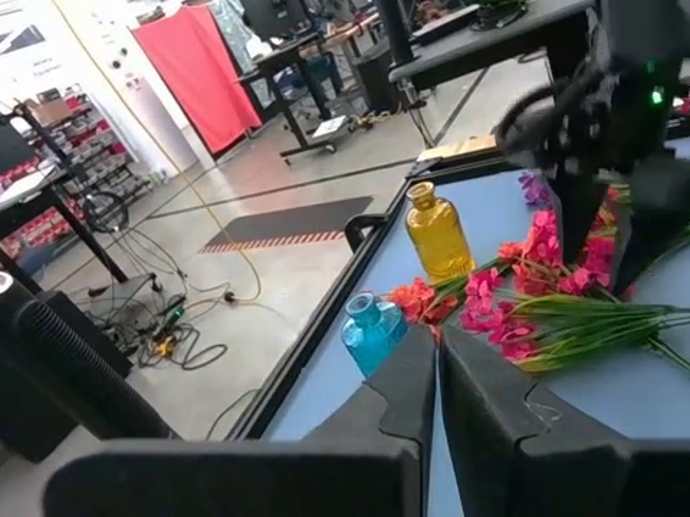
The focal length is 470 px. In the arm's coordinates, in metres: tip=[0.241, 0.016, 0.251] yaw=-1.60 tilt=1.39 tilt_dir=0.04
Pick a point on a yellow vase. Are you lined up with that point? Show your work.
Yellow vase: pixel (433, 217)
Going straight down, the gripper lands: below the image
Offset right in the image ≈ -0.025 m
Offset up in the image ≈ 0.402 m
Image right, in the arm's axes = (cos(yaw), sin(yaw)) = (cos(-1.60), sin(-1.60)) = (-0.029, -1.000)
Image up, in the arm's axes = (-sin(yaw), cos(yaw)) = (1.000, -0.029)
Move = offset right × image right + offset up × image up = -0.025 × (-0.029, -1.000) + 0.402 × (1.000, -0.029) = (0.403, 0.013) m
New position = tip + move = (0.241, 0.016) + (0.403, 0.013) = (0.644, 0.029) m
Length of the move = √(0.403² + 0.013²) = 0.403 m
Lined up (within 0.02 m)? 0.403 ≥ 0.02, so no
